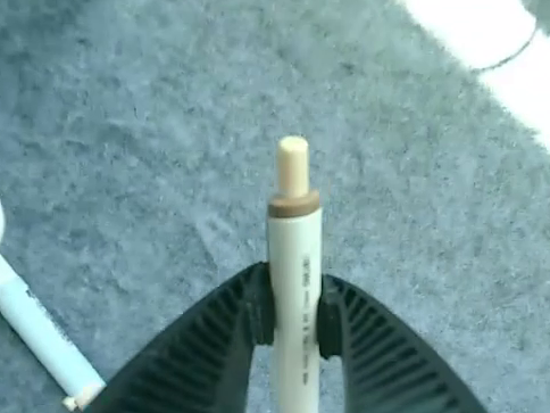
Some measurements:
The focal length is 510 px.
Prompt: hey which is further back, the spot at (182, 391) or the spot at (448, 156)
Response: the spot at (448, 156)

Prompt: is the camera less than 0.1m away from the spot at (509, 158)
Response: nope

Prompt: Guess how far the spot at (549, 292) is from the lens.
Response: 0.234m

